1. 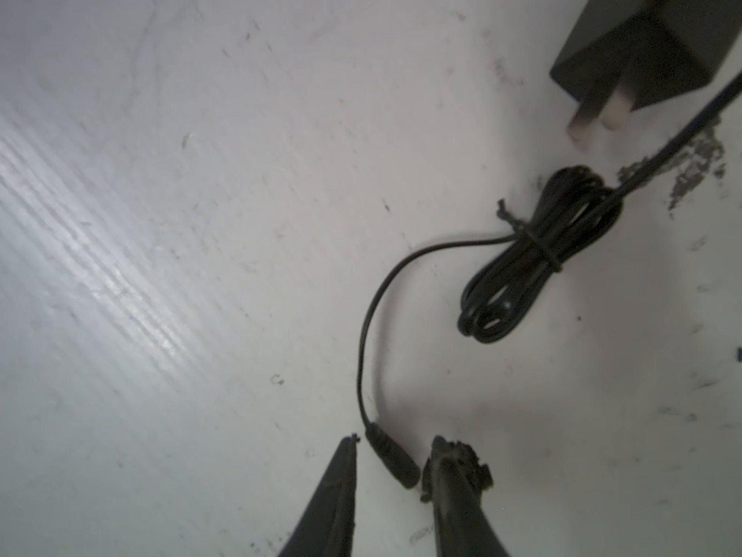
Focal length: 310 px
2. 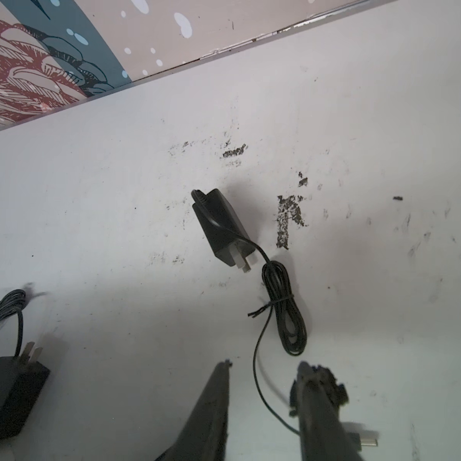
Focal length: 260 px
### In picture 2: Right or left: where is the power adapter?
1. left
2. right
1.

